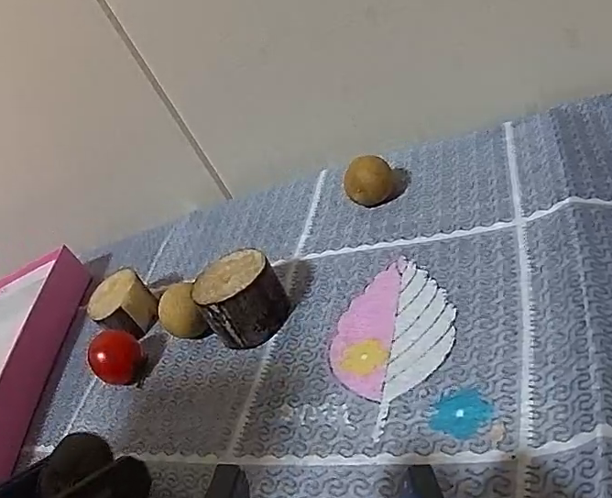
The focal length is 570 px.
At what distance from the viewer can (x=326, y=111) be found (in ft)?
1.028

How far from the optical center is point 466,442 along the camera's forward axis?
158 millimetres

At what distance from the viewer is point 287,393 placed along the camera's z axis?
0.208 meters

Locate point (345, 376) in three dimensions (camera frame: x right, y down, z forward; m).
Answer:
(0.014, 0.046, 0.201)

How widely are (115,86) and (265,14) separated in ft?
0.354

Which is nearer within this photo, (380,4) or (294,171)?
(380,4)

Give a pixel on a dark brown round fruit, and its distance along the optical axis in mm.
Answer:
[81,456], 195 mm

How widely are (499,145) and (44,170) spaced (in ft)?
1.016

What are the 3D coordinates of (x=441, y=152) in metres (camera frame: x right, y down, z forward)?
(0.070, -0.051, 0.287)

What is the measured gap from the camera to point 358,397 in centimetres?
19.1

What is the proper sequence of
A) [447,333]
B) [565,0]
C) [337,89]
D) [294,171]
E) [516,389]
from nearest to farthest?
[516,389]
[447,333]
[565,0]
[337,89]
[294,171]

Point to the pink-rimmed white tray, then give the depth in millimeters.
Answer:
(33, 369), 291 millimeters

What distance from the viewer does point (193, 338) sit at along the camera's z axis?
0.262 metres

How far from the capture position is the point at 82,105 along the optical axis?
13.43 inches

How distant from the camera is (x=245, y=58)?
0.302 meters

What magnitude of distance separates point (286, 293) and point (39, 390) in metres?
0.158

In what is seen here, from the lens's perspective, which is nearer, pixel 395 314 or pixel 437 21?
pixel 395 314

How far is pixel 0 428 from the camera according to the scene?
9.93 inches

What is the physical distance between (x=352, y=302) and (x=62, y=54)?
242 mm
